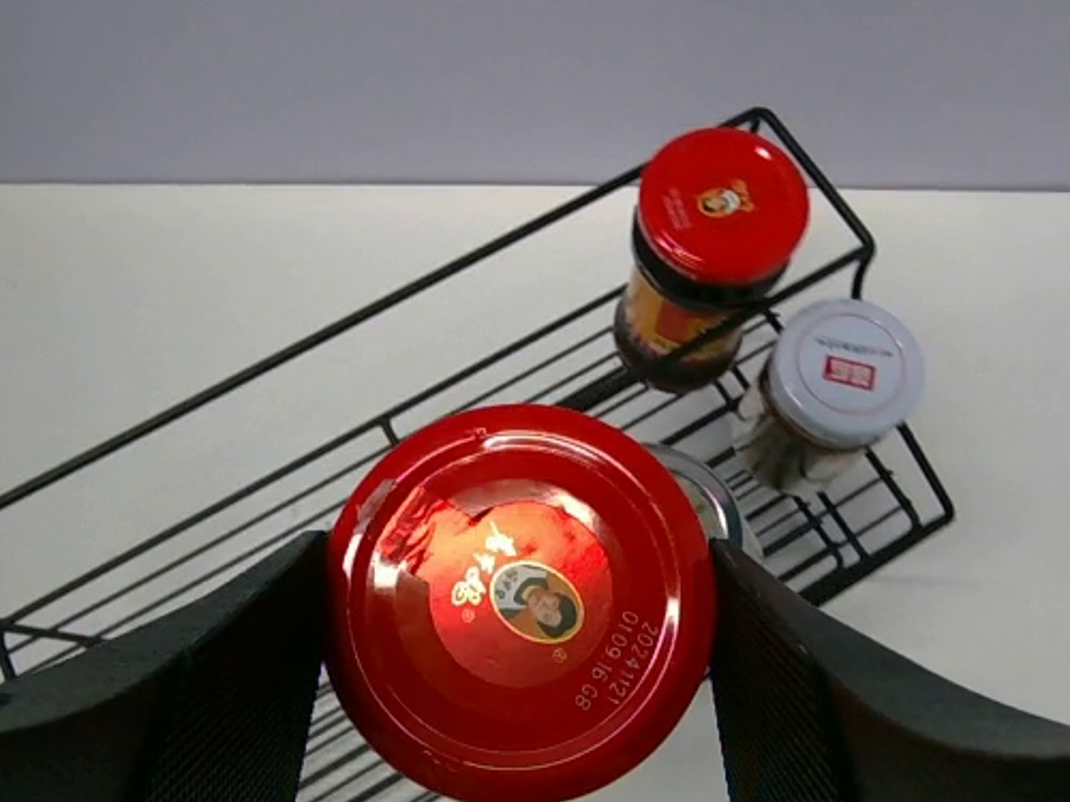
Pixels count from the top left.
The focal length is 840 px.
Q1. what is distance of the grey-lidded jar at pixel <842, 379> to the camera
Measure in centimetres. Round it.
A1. 34cm

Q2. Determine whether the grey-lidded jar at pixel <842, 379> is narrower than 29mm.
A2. no

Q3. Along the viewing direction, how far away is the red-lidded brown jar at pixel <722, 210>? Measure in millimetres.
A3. 316mm

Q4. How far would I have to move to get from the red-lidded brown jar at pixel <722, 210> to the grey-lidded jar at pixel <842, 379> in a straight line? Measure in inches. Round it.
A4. 3in

